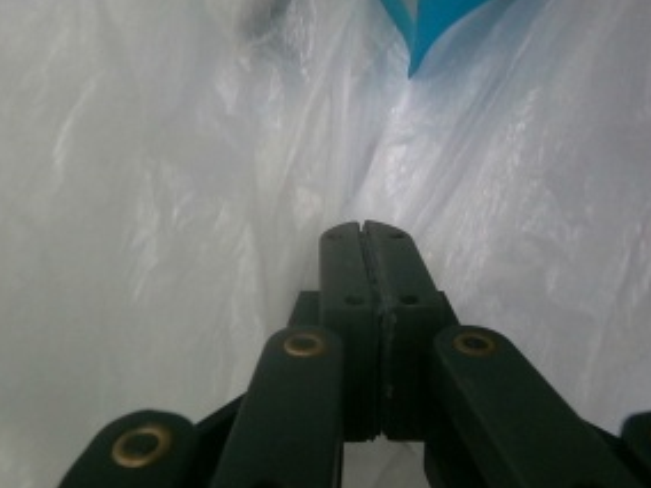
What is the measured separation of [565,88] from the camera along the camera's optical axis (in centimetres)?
13.0

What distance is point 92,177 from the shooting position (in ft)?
0.486

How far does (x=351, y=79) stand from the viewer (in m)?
0.133

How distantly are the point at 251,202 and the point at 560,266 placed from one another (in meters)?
0.081

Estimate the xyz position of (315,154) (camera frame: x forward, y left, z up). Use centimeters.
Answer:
(13.1, 0.3, 2.4)

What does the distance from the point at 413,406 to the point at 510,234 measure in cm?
6.6

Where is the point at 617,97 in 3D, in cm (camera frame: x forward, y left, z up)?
(13.0, -7.6, 3.8)

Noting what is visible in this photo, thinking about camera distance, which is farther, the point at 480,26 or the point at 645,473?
the point at 480,26

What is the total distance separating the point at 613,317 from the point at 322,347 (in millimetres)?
87

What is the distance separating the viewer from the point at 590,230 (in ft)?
0.417

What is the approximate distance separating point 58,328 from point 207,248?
49 millimetres

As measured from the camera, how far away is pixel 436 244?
0.130m

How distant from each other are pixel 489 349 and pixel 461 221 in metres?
0.064

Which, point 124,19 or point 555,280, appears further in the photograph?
point 124,19

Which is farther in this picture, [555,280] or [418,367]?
[555,280]

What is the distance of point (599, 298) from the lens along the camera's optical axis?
0.124m

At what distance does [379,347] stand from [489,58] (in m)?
0.096

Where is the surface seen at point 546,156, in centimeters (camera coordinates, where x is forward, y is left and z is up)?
(12.9, -5.7, 2.2)

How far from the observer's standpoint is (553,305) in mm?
124

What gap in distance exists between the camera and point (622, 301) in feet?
0.404

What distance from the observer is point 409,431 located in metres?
0.080

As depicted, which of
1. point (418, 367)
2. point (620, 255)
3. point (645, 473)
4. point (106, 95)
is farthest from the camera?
point (106, 95)

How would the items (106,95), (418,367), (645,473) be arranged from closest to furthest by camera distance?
1. (645,473)
2. (418,367)
3. (106,95)
